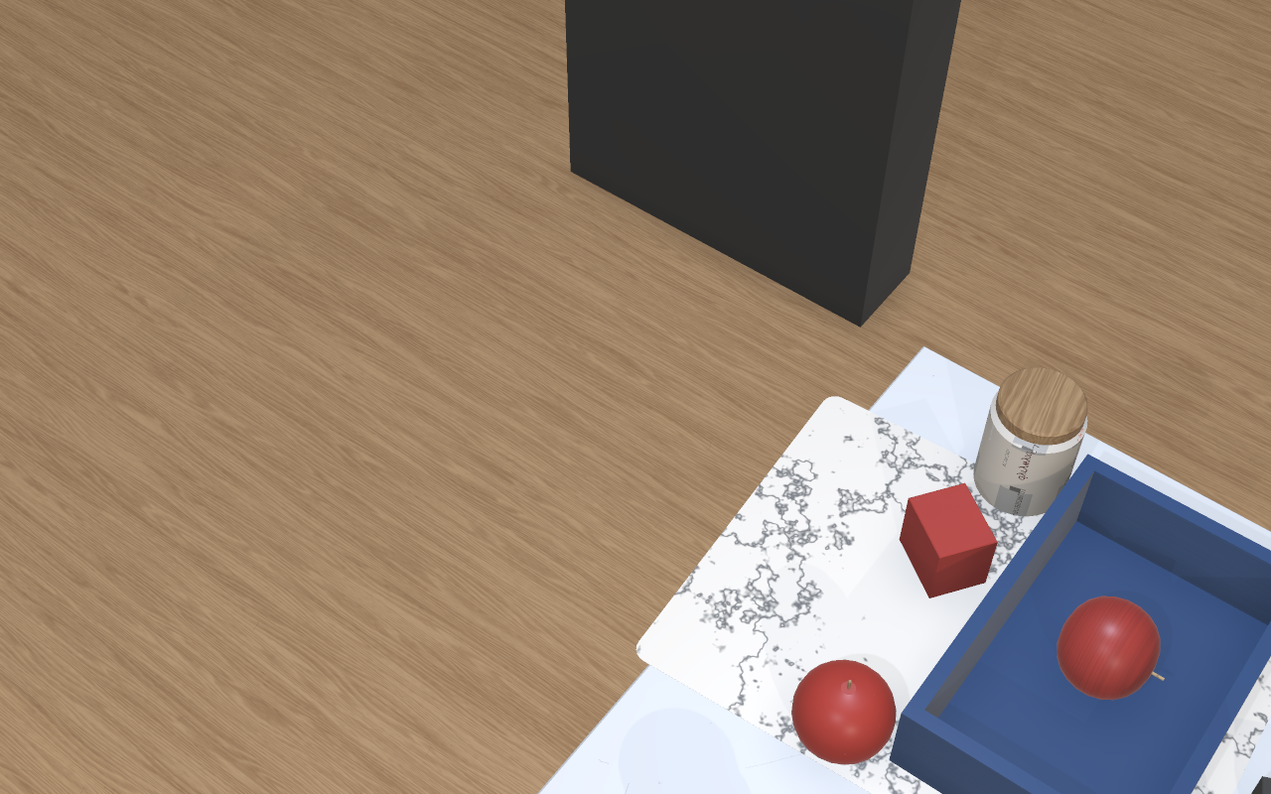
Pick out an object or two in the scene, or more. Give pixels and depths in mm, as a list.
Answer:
- jar [1031,441]: 1386 mm

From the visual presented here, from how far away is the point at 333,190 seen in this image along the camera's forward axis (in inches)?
115.96

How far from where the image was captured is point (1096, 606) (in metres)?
1.318

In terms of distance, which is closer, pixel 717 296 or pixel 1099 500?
pixel 1099 500

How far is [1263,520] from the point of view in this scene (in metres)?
2.516

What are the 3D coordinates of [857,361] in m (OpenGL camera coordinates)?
(0.352, 0.056, -2.706)

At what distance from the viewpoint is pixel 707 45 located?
8.356 feet

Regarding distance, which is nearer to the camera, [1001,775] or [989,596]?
[1001,775]

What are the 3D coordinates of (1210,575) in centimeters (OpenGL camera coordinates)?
(47.1, -14.6, -139.8)

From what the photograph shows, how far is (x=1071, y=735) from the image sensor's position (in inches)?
52.38

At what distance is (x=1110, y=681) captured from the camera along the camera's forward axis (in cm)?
130.1

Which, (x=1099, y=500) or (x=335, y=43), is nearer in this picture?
(x=1099, y=500)

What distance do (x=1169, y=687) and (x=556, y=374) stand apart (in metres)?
1.461

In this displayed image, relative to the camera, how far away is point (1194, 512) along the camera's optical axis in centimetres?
137.8

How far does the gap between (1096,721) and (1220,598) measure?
16.6 centimetres

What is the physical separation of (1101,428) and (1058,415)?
1290mm

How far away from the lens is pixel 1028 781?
1.227 metres

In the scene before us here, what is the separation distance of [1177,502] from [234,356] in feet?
5.611
